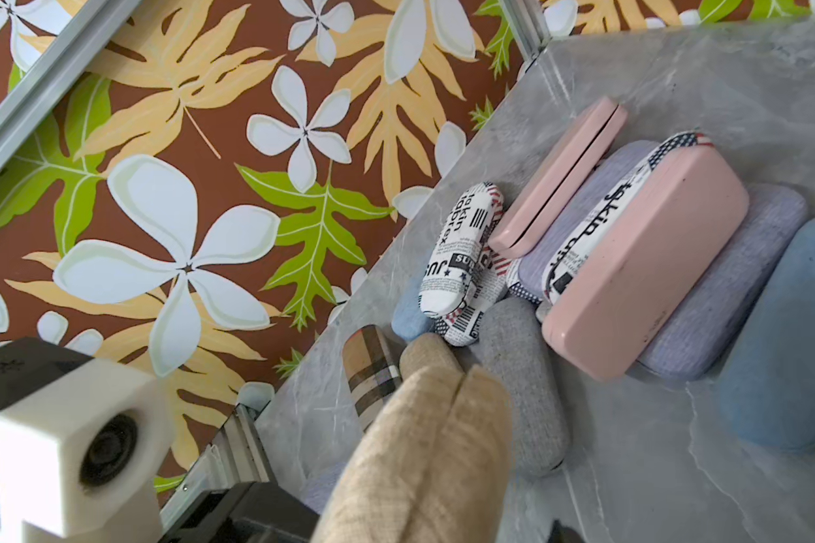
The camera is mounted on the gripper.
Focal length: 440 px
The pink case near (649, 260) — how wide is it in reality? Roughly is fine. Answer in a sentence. Width-wise, the pink case near (649, 260) comes in at 7 cm.
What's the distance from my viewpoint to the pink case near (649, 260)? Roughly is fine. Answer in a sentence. The pink case near (649, 260) sits 31 cm from the camera.
